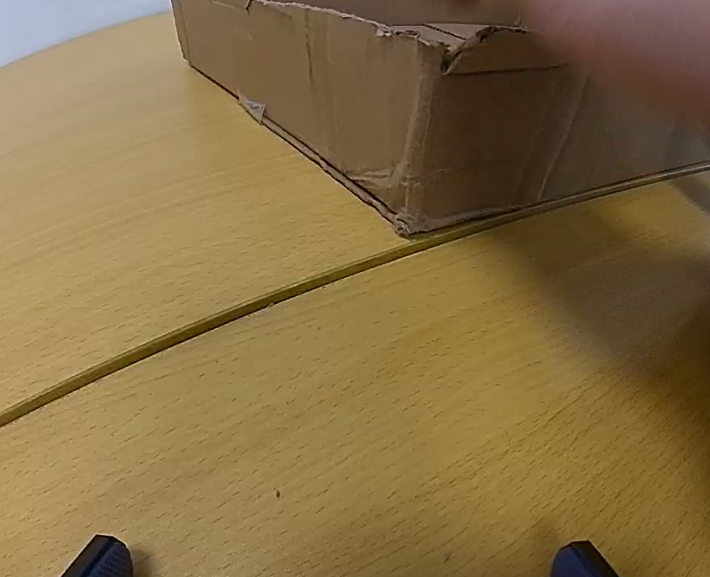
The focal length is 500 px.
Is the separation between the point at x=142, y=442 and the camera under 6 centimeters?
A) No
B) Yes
A) No
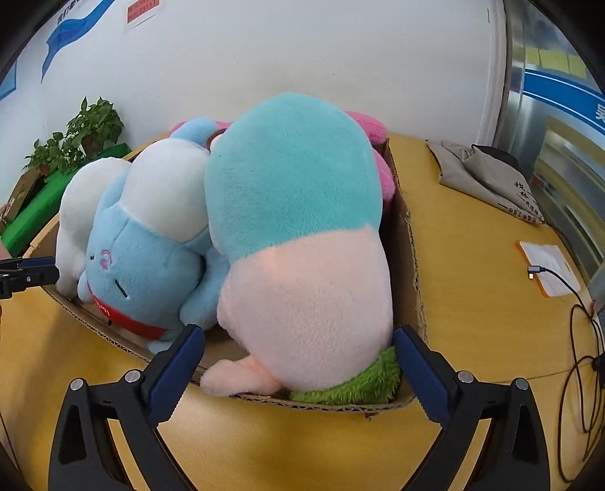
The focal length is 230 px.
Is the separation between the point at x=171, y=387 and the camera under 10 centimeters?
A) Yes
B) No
A) Yes
